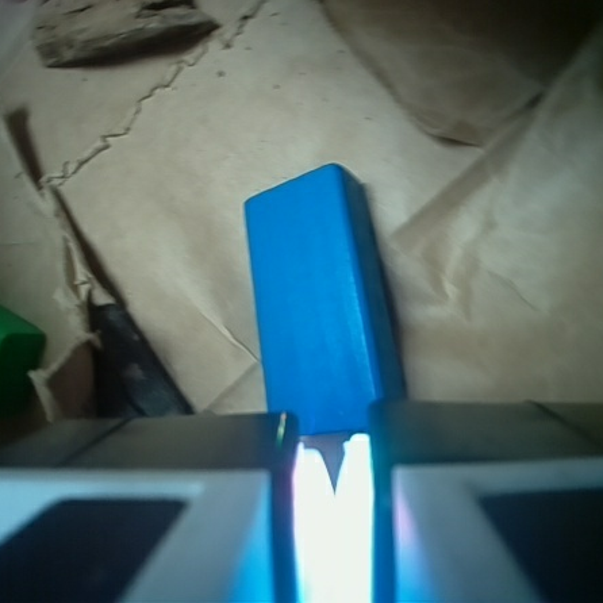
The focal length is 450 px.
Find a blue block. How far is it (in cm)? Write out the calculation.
Location: (326, 331)
Endpoints: (308, 173), (340, 432)
Size in the image = sqrt((340 - 308)^2 + (432 - 173)^2) = 261 px
True size ≈ 6.2 cm
Distance = focal length * true size / size in the image = 450 * 6.2 / 261 = 10.7 cm
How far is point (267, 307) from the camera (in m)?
0.111
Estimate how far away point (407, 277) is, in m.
0.113
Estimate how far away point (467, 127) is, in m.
0.112
